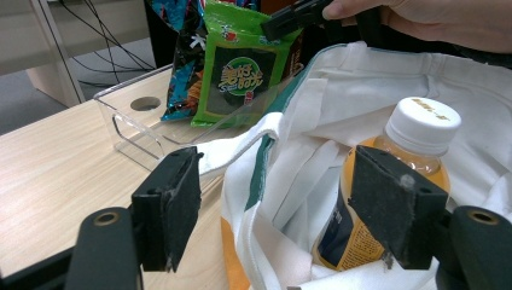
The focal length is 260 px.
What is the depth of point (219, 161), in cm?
17.0
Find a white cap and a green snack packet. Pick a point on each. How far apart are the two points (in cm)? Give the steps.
White cap: pixel (424, 123), depth ≈ 12.3 cm
Green snack packet: pixel (244, 58), depth ≈ 32.9 cm
Difference in the image plane ≈ 13.6 cm
Depth difference = 32.9 - 12.3 = 20.6 cm
Distance = √(difference in the image plane² + depth difference²) = √(13.6² + 20.6²) = 24.7 cm
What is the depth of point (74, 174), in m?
0.310
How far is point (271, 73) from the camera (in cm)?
34.8
